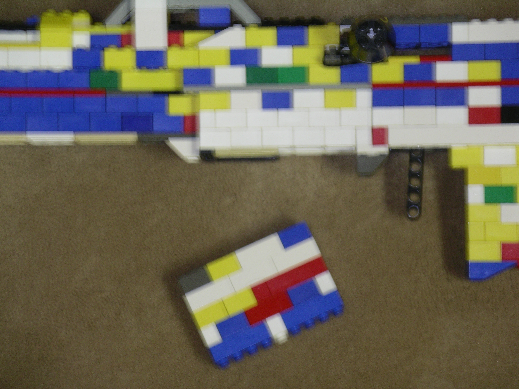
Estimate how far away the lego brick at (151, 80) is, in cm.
120.1
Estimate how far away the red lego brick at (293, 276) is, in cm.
119.7
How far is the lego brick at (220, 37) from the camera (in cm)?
120.4
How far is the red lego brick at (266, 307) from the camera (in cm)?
120.9
